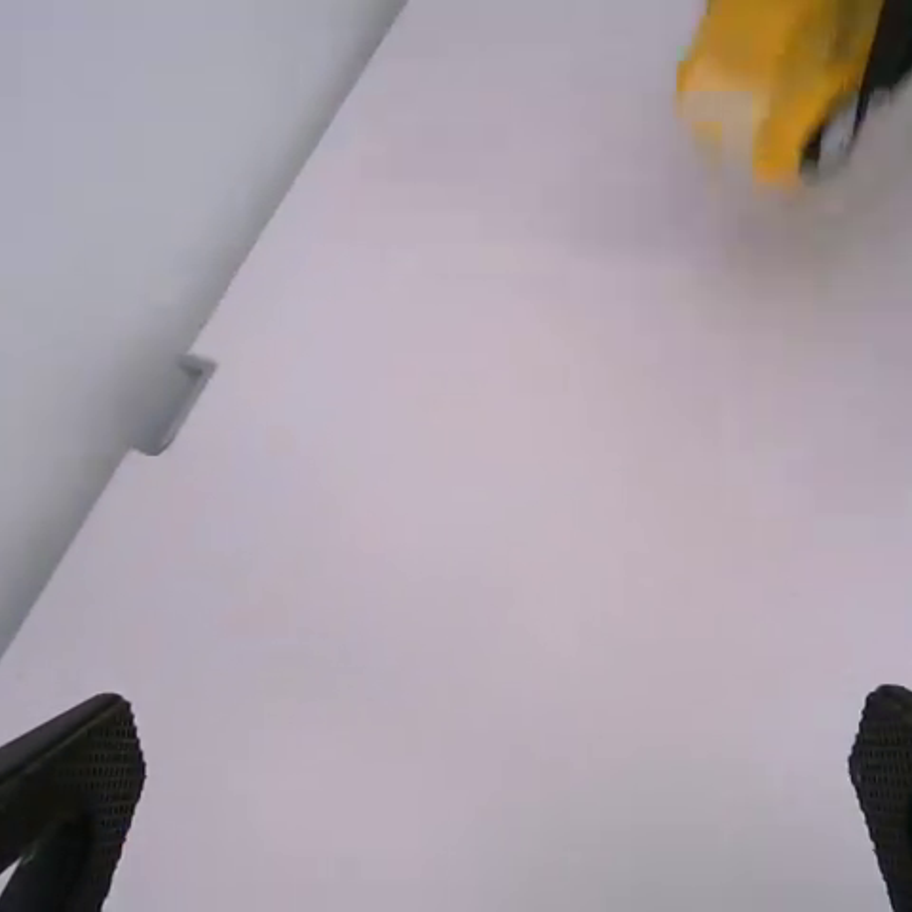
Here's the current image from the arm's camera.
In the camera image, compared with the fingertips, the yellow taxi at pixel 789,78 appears higher.
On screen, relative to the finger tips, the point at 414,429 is higher.
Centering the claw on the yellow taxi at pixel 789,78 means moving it 9 centimetres right and 8 centimetres up.
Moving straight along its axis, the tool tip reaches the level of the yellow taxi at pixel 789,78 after 18 centimetres.
